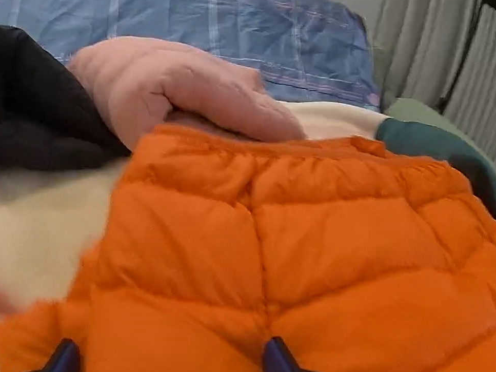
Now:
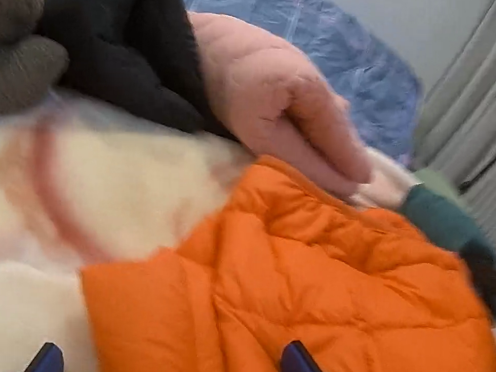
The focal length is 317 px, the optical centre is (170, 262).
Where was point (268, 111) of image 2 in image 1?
[150, 121]
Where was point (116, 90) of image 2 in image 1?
[17, 158]
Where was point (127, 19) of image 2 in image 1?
[5, 93]
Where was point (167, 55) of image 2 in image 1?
[51, 108]
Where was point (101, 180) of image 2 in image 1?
[12, 246]
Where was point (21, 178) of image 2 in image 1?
out of view
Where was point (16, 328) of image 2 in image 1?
out of view
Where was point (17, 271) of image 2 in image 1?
out of view
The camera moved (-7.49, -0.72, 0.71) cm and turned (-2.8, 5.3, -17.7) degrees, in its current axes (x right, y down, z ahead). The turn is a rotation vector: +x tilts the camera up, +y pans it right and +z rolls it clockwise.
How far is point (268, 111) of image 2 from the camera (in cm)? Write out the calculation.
Same point in image 1: (150, 121)
Lens distortion: too large to triangulate
Estimated depth ≈ 21.9 cm
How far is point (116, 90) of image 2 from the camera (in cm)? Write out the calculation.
Same point in image 1: (17, 158)
Lens distortion: too large to triangulate
Estimated depth ≈ 21.2 cm
